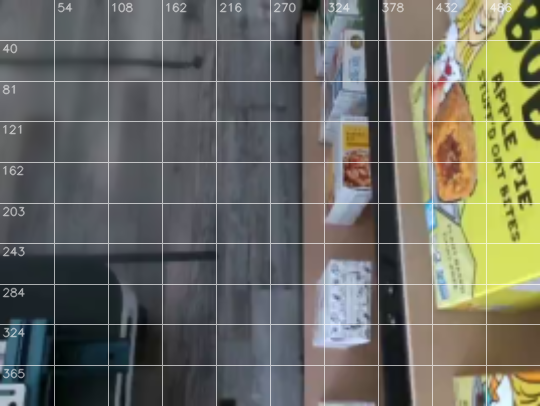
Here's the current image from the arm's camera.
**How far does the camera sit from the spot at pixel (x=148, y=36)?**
Roughly 116.2 cm

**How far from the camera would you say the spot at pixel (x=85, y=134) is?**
Roughly 109.1 cm

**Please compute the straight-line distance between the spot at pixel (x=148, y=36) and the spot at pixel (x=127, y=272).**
Roughly 53.9 cm

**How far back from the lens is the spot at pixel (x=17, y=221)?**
Roughly 104.3 cm

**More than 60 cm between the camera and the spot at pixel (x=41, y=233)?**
Yep

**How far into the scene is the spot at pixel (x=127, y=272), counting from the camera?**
Roughly 101.6 cm

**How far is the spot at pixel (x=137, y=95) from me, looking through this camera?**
Roughly 111.7 cm

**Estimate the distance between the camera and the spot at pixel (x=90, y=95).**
Roughly 111.5 cm

